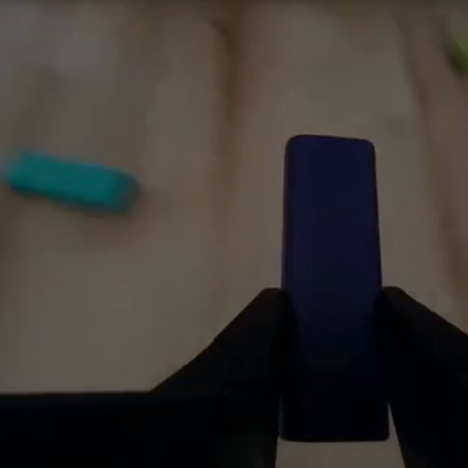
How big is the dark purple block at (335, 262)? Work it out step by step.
Physical size: about 7.1 cm
Endpoints: (335, 138), (335, 440)
Size in the image = 440 - 138 = 302 px
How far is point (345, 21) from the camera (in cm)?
34.6
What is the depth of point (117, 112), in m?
0.29
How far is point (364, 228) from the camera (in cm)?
10.1
